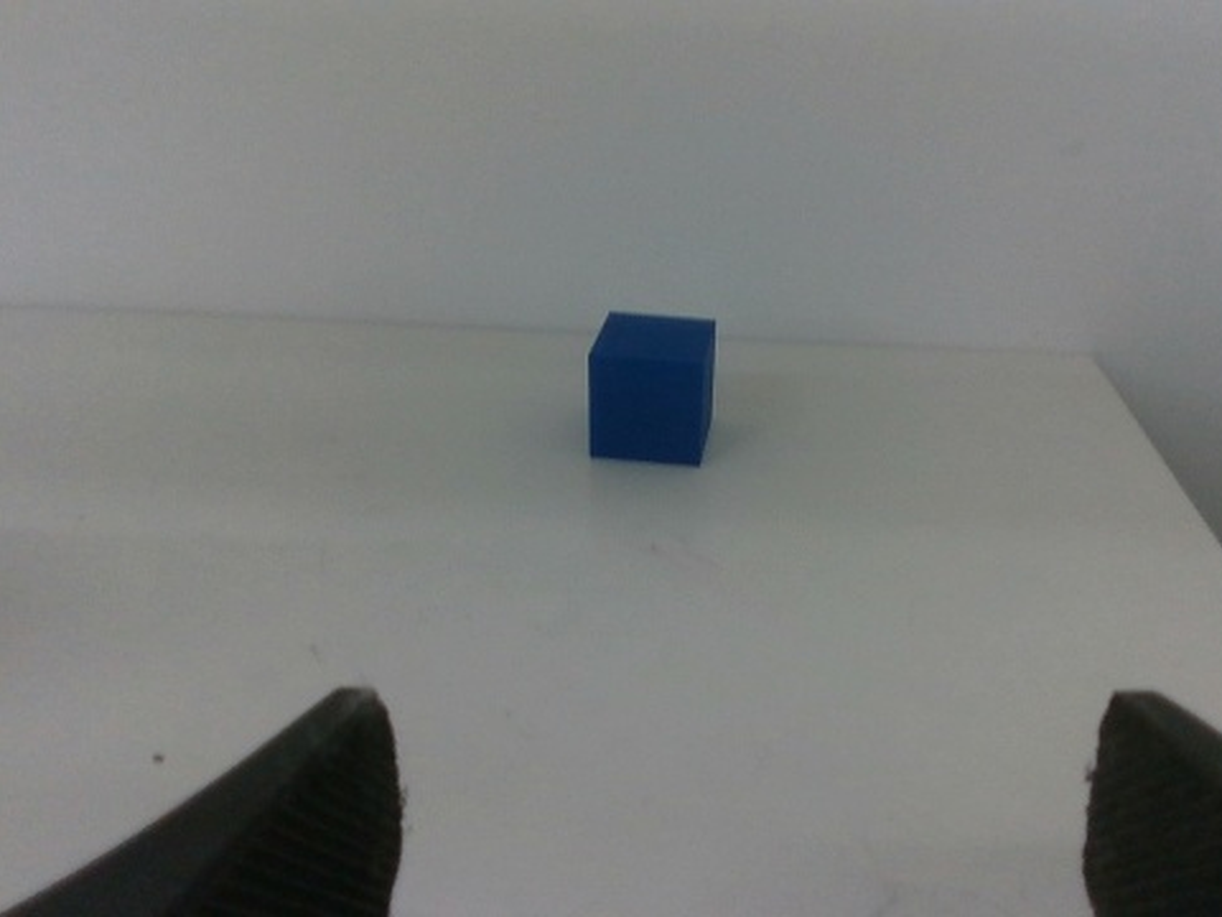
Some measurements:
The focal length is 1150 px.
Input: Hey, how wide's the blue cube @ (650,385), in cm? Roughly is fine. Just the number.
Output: 5
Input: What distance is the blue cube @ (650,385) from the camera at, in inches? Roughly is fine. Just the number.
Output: 19
